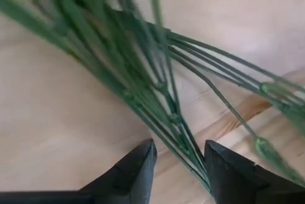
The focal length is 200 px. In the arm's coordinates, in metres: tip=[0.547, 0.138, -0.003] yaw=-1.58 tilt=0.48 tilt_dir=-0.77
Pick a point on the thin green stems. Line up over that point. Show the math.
Thin green stems: at (192, 155)
Going straight down, the gripper lands at: (180, 146)
Error right in the picture ≈ 0.004 m
Error up in the picture ≈ -0.004 m
Picture right, in the arm's axes = (cos(yaw), sin(yaw)) = (cos(-1.58), sin(-1.58)) = (-0.009, -1.000)
Picture up, in the arm's axes = (-sin(yaw), cos(yaw)) = (1.000, -0.009)
Move = error right * picture right + error up * picture up = 0.004 * (-0.009, -1.000) + (-0.004) * (1.000, -0.009) = (-0.004, -0.004) m
Target = tip + move = (0.547, 0.138) + (-0.004, -0.004) = (0.543, 0.134) m
Length of the move = sqrt((-0.004)^2 + (-0.004)^2) = 0.006 m
Lined up before moving (within 0.02 m)? 0.006 < 0.02, so yes
